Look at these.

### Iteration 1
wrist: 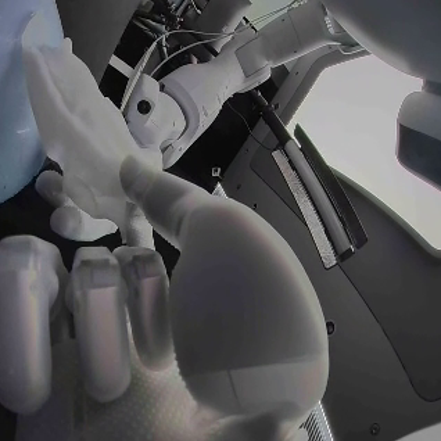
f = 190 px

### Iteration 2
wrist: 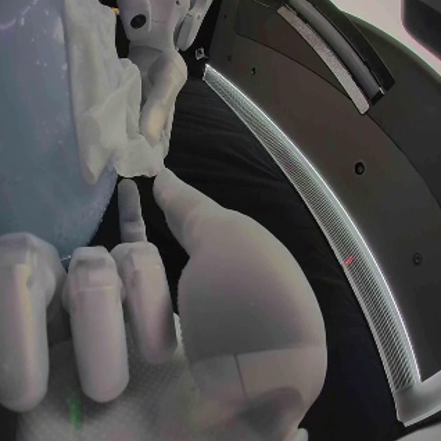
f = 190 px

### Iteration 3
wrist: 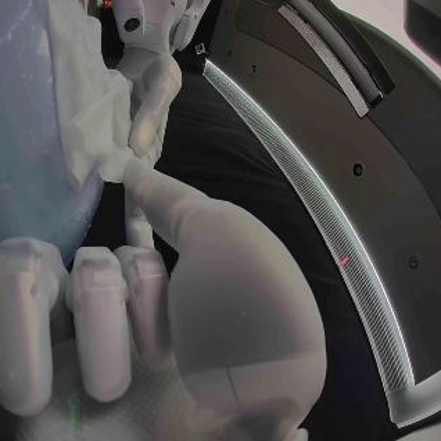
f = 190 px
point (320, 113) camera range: 1.4 metres
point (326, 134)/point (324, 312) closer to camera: point (324, 312)
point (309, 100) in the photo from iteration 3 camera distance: 1.4 metres
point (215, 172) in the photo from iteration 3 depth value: 1.2 metres
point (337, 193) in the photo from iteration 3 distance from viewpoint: 1.3 metres
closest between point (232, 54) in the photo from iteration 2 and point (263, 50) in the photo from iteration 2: point (263, 50) in the photo from iteration 2
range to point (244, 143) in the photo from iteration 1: 2.9 metres
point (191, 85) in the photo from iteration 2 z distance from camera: 2.1 metres
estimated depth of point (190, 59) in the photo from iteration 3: 2.3 metres
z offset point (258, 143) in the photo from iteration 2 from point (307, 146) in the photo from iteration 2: 0.3 metres
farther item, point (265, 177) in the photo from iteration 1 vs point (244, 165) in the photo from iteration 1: point (244, 165) in the photo from iteration 1
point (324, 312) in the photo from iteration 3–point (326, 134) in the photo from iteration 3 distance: 1.0 metres
